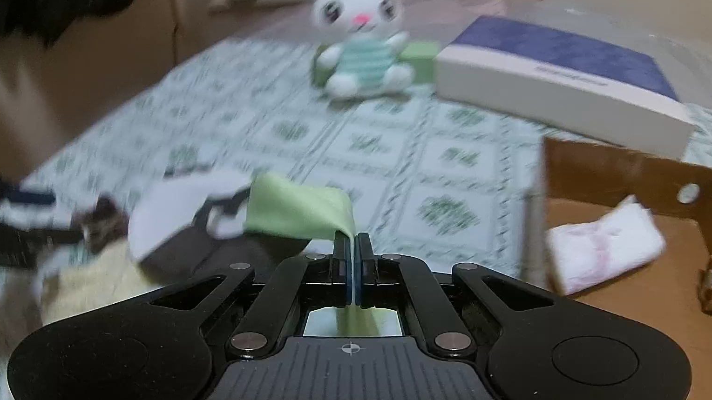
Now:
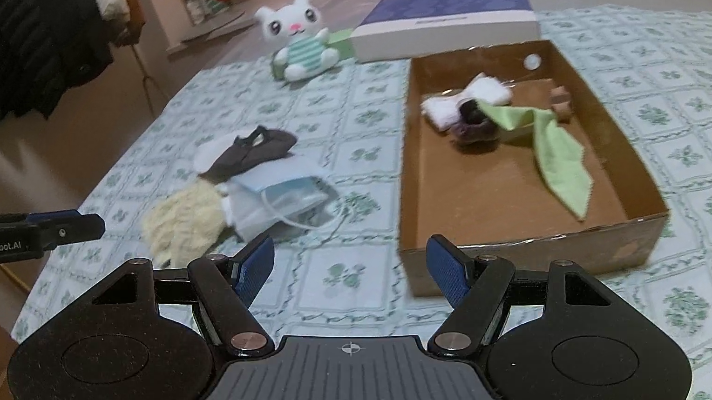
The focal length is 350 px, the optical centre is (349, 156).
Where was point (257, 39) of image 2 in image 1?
[306, 20]
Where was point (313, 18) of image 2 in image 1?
[390, 14]
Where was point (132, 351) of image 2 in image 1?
on the gripper
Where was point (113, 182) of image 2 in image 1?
[62, 168]
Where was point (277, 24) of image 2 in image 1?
[335, 9]
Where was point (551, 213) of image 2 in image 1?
out of view
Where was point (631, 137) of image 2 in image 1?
out of view
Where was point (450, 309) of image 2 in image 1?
out of view
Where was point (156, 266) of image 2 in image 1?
hidden
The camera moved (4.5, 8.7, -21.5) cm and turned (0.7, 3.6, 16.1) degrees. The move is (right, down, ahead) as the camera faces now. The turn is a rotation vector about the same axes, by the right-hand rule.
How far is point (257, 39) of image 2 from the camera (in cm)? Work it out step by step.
In image 1: (306, 20)
Lens distortion: too large to triangulate
Estimated depth ~ 101.5 cm
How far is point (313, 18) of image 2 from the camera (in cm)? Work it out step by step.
In image 1: (390, 14)
Lens distortion: too large to triangulate
Estimated depth ~ 64.4 cm
